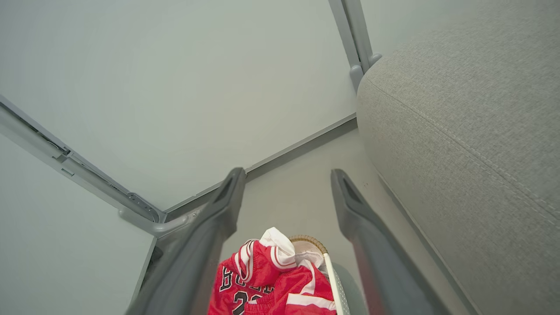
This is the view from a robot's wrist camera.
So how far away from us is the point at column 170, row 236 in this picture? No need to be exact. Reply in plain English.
Somewhere near 0.94 metres.
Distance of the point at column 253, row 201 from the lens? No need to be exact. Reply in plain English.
It's about 0.87 metres away.
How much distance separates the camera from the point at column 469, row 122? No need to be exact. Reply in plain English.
That's 0.22 metres.
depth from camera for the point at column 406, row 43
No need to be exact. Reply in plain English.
It's about 0.38 metres away.
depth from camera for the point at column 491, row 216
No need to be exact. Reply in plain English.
0.19 metres, roughly.
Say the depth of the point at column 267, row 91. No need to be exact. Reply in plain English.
The depth is 0.71 metres.
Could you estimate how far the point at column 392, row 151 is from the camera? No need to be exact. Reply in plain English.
Estimated at 0.34 metres.
